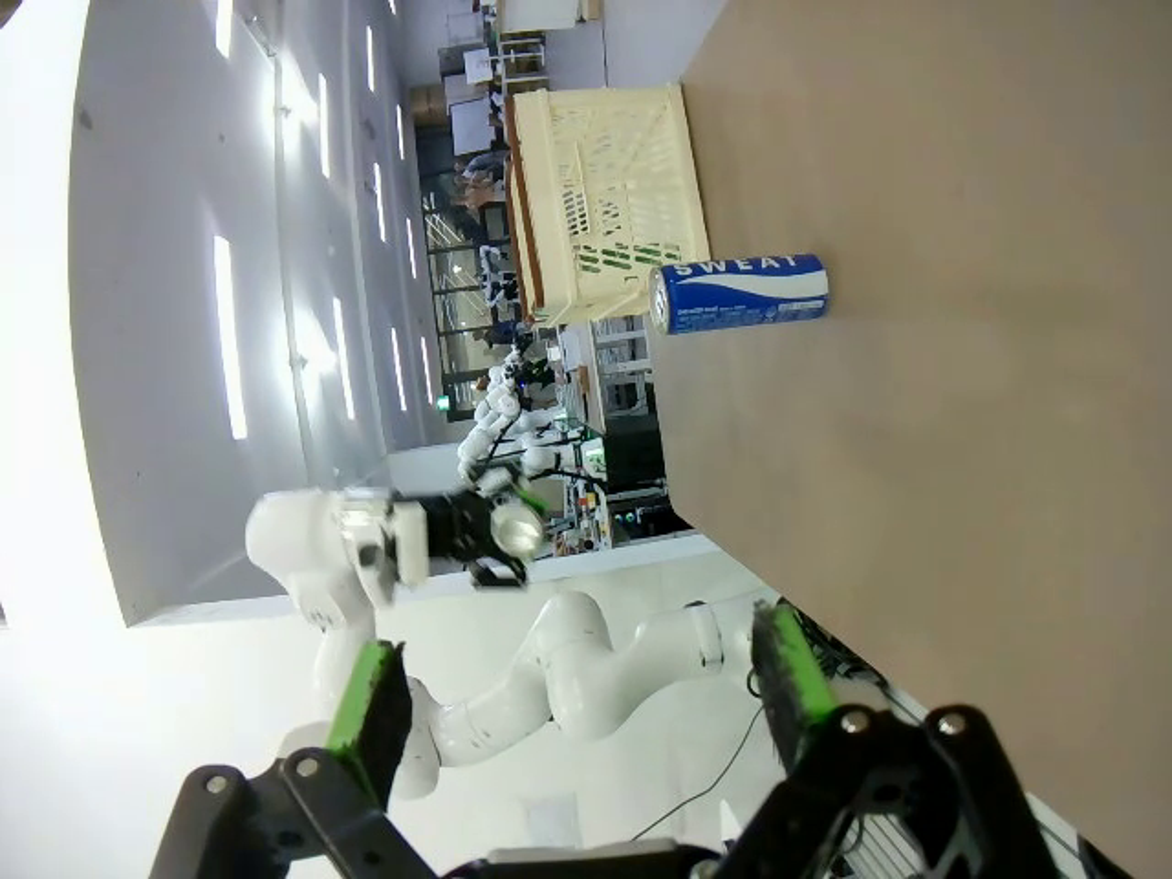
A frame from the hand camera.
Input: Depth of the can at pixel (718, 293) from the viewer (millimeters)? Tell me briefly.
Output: Seen from the camera, the can at pixel (718, 293) lies at a depth of 457 millimeters.
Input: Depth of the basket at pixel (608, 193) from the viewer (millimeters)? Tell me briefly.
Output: Seen from the camera, the basket at pixel (608, 193) lies at a depth of 692 millimeters.
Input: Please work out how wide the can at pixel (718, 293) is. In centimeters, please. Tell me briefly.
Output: The span of the can at pixel (718, 293) from edge to edge is 4.8 centimeters.
